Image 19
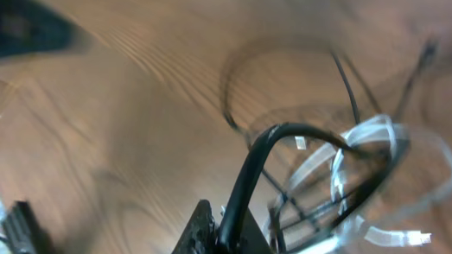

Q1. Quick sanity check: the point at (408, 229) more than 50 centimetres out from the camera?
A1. no

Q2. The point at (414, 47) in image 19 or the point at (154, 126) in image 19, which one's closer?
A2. point at (414, 47) in image 19

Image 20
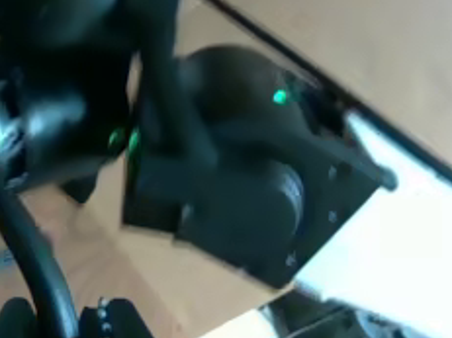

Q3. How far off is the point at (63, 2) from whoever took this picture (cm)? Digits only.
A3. 18.3

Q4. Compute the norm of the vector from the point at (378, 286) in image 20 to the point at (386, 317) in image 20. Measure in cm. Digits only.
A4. 1.9

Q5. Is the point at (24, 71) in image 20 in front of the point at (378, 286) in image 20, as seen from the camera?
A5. yes

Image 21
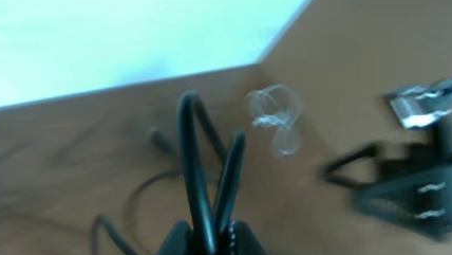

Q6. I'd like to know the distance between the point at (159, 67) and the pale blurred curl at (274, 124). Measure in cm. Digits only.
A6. 34.4

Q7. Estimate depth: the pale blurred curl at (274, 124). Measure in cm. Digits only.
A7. 87.7

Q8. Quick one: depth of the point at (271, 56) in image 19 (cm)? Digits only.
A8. 43.8

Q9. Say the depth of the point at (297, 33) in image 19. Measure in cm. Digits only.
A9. 43.0

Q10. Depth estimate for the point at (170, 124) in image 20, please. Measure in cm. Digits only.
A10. 20.3

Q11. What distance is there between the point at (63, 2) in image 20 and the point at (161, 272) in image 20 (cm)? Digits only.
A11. 84.1

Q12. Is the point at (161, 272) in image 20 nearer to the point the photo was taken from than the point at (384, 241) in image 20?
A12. no

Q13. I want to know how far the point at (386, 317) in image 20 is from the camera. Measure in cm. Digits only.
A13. 27.1

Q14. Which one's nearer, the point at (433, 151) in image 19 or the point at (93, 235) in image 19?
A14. point at (433, 151) in image 19

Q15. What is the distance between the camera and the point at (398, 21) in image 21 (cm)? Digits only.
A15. 79.4

